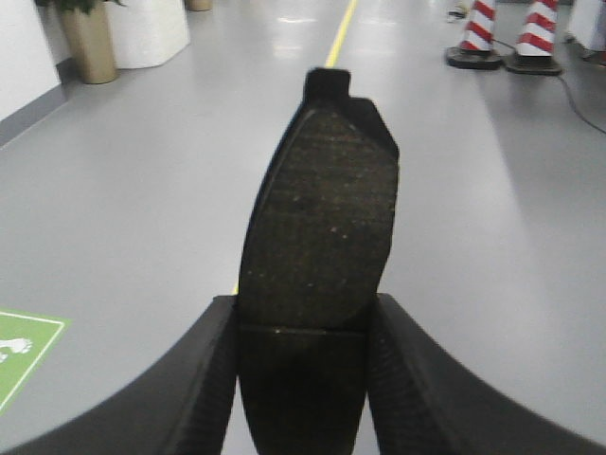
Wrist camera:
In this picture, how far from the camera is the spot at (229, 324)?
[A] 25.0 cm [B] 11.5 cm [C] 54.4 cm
B
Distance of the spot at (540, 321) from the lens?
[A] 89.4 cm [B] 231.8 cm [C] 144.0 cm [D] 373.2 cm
C
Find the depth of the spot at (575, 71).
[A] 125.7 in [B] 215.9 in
A
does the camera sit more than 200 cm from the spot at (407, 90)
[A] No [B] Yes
B
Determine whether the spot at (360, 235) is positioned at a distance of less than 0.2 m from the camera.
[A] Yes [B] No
A
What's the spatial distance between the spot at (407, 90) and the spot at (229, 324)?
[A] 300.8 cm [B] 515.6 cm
A
